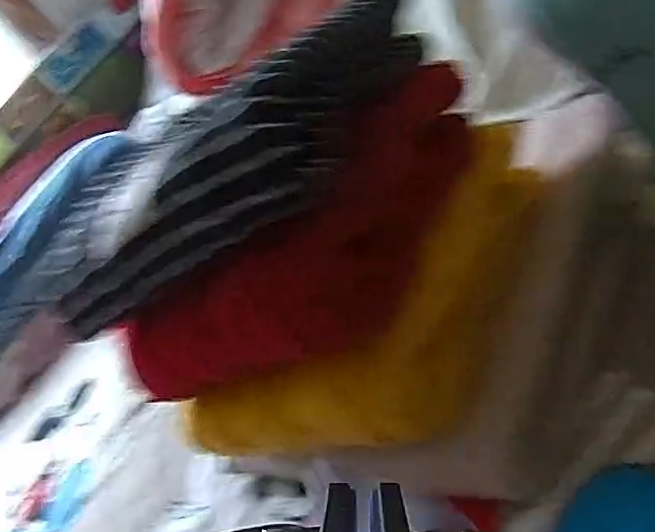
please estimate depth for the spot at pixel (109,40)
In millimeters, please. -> That's 1573 millimeters.
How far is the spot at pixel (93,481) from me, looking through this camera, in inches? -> Its depth is about 23.2 inches.
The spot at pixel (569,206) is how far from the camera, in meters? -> About 0.323 meters.
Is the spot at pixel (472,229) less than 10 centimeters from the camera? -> no
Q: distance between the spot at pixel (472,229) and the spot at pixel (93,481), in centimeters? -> Best guess: 43.2 centimeters.
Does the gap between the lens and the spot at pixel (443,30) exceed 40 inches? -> no
